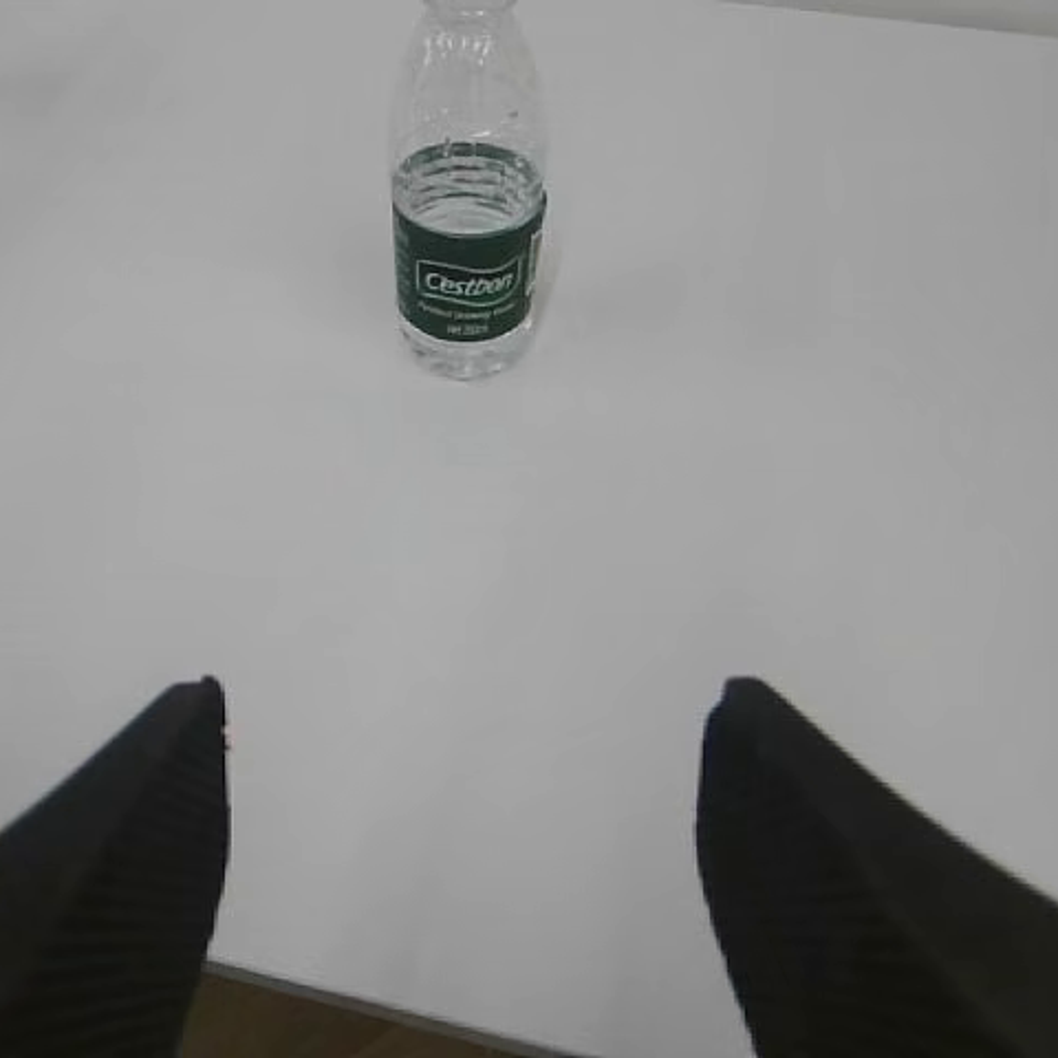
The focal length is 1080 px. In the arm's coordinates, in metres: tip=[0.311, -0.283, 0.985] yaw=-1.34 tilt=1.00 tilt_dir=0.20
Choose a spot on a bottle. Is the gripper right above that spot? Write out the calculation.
Bottle: pixel (468, 111)
Spot straight below the gripper: (409, 1008)
Error right in the image ≈ 0.014 m
Error up in the image ≈ 0.275 m
Image right, in the arm's axes = (cos(yaw), sin(yaw)) = (cos(-1.34), sin(-1.34)) = (0.229, -0.973)
Image up, in the arm's axes = (-sin(yaw), cos(yaw)) = (0.973, 0.229)
Move = error right × image right + error up × image up = 0.014 × (0.229, -0.973) + 0.275 × (0.973, 0.229) = (0.271, 0.049) m
Target = tip + move = (0.311, -0.283) + (0.271, 0.049) = (0.582, -0.234) m
Distance to move = √(0.271² + 0.049²) = 0.275 m
Lined up (within 0.02 m)? 0.275 ≥ 0.02, so no
